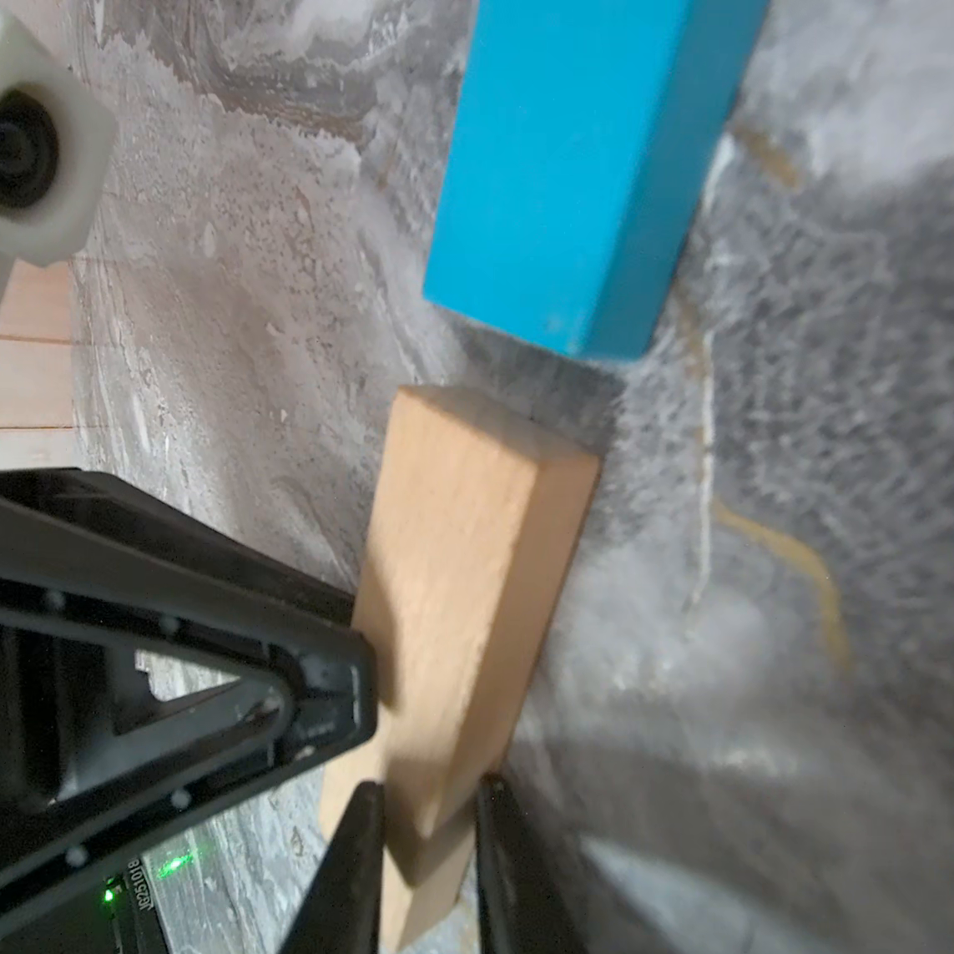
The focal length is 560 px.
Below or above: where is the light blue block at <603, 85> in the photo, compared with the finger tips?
above
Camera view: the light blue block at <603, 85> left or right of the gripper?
right
